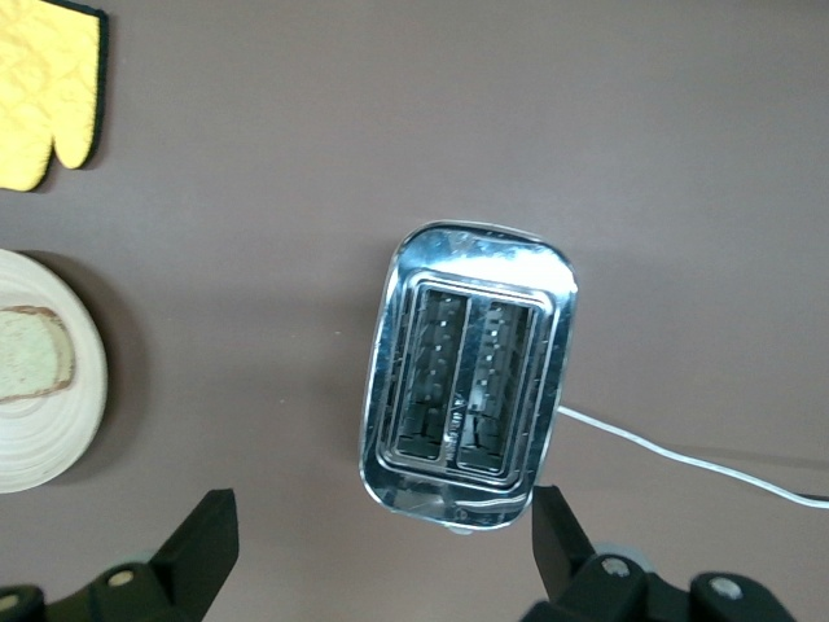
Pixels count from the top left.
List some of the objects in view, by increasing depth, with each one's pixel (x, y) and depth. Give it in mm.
1. yellow oven mitt: [53, 52], 562 mm
2. bread slice: [36, 351], 612 mm
3. white plate: [40, 437], 621 mm

